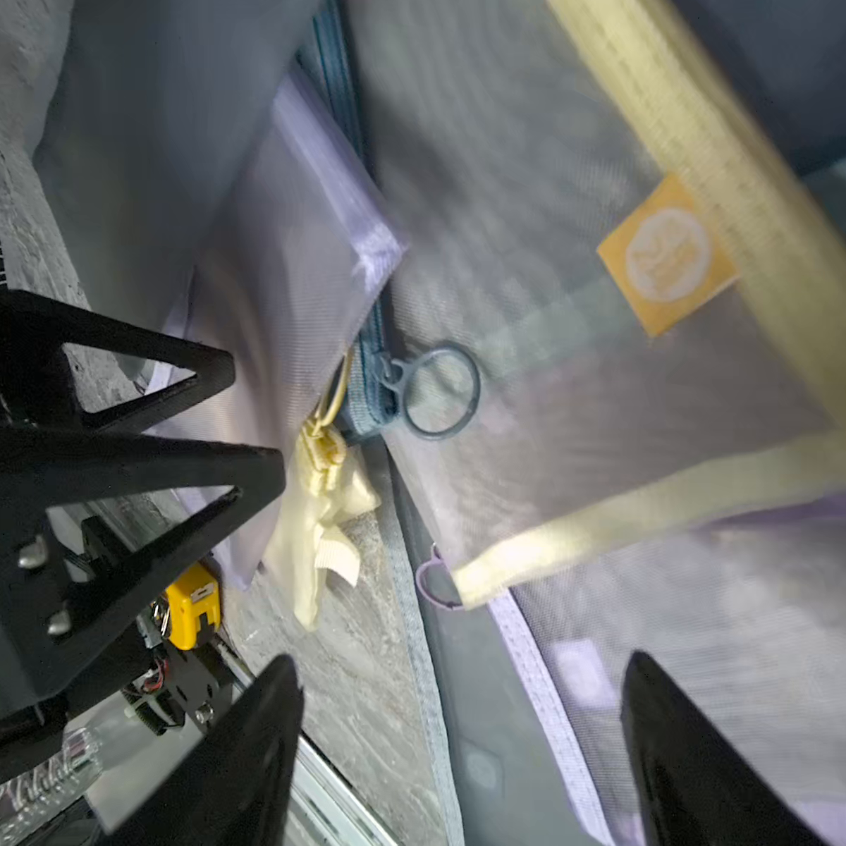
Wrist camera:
shift to point the jaws at the orange label at <665, 254>:
Right 4.4 centimeters / up 7.1 centimeters
